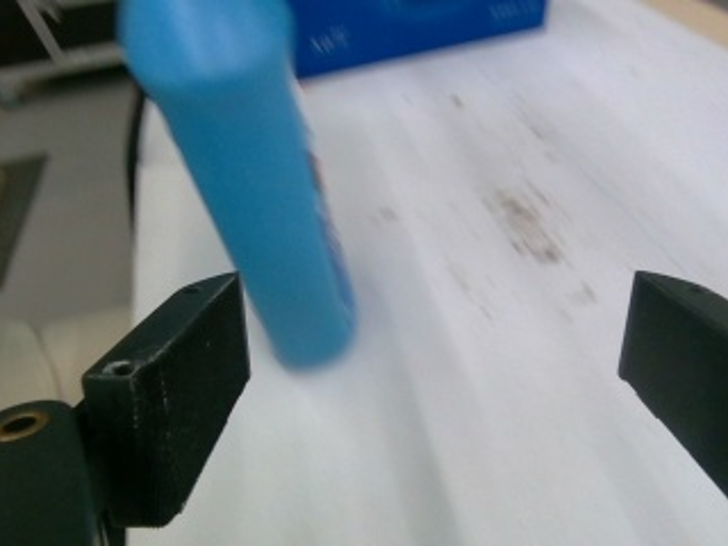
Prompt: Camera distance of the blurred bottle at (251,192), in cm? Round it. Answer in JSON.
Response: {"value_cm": 16}

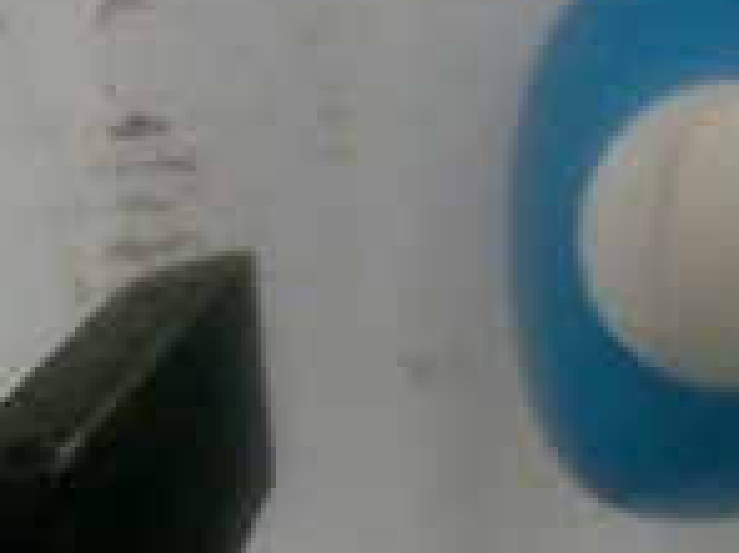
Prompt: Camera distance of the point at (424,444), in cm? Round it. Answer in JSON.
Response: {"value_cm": 32}

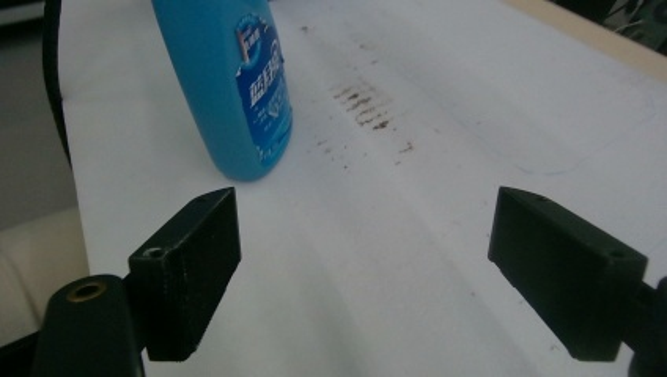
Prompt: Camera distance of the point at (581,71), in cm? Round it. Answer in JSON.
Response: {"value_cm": 34}

